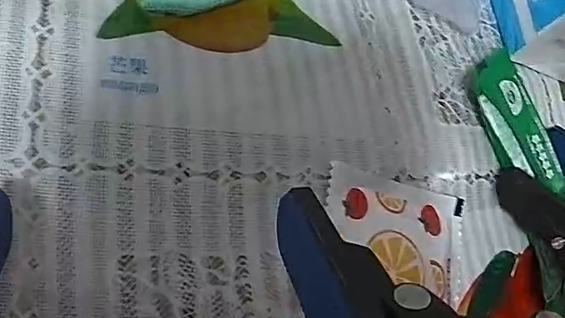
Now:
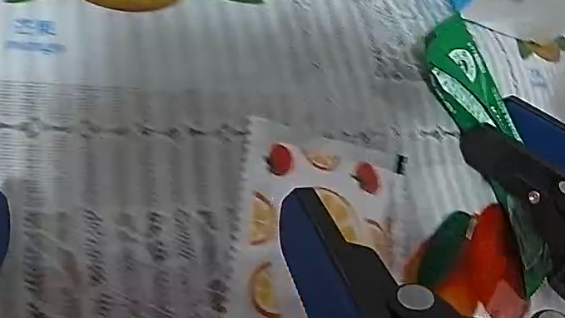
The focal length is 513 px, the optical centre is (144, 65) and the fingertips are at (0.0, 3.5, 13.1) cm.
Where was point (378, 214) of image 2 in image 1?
[440, 255]
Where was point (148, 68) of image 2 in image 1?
[237, 111]
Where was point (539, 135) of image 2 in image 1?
out of view
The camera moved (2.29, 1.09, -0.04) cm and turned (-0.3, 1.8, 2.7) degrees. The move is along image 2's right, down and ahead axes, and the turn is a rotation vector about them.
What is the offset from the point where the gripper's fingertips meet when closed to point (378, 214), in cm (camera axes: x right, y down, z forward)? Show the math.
Match in image 1: (440, 255)
Lens distortion: too large to triangulate
Depth ≈ 15.2 cm
Right of the camera ≈ 7.7 cm
Down from the camera ≈ 4.9 cm
From the fingertips = (right, down, depth) - fingertips = (7.7, 4.9, 15.2) - (0.0, 3.5, 13.1) = (7.7, 1.4, 2.1) cm
Between the fingers? no
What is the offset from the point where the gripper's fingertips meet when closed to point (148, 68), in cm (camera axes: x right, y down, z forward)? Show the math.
Match in image 1: (237, 111)
Lens distortion: small
Without the rotation = (237, 111) rotated by (0.3, -1.8, -2.7) degrees = (222, 104)
Disparity in x = 222 - 148 = 74 px
Pixels from centre = 222 - 144 = 78 px
Depth = (focal length × move right - pixels from centre × move ahead) / disparity = (513 × 2.29 - 78 × (-0.04)) / 74 = (1174.77 - (-3.12)) / 74 = 1177.89 / 74 = 15.9 cm
Right of the camera = (x - centre x) × depth / focal length = (148 - 144) × 15.9 / 513 = 0.1 cm
Down from the camera = (y - centre y) × depth / focal length = (68 - 65) × 15.9 / 513 = 0.1 cm
From the fingertips = (right, down, depth) - fingertips = (0.1, 0.1, 15.9) - (0.0, 3.5, 13.1) = (0.1, -3.4, 2.8) cm
Between the fingers? no
